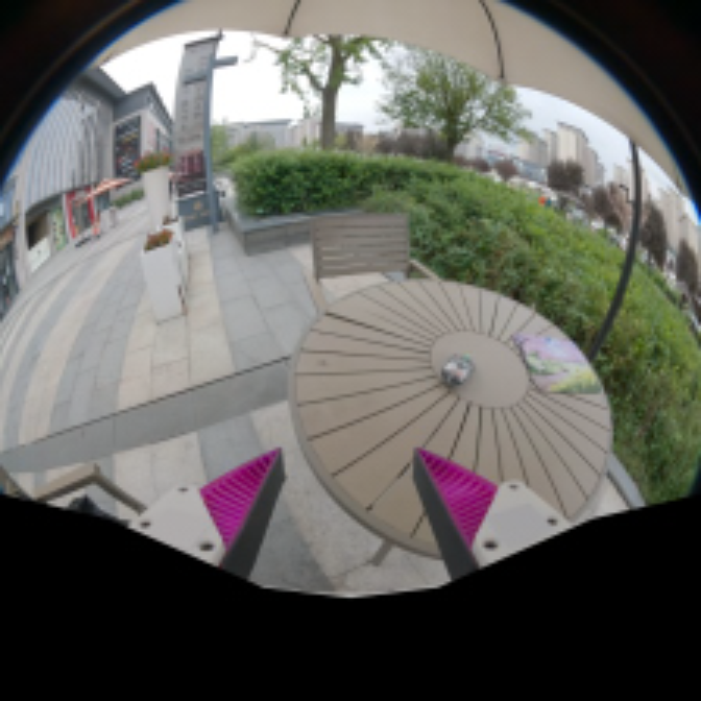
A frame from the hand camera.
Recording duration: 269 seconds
Q1. What's the depth of the surface at (323,411) in this frame, in m? Number only.
A1. 0.48

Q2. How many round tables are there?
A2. There is one round table.

Q3. Tell which is farther away: the wooden chair @ (361,245) or the green hedge @ (533,236).
A3. green hedge

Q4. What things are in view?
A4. There is a round slatted table, chairs, a hedge, trees, white planters with flowers, a tall sign, buildings and an umbrella.

Q5. The spot @ (458,370) is less than 0.84m from camera, true? Reply YES or NO.
A5. YES.

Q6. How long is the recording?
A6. The recording is 269 seconds long.

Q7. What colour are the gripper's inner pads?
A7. Bright magenta

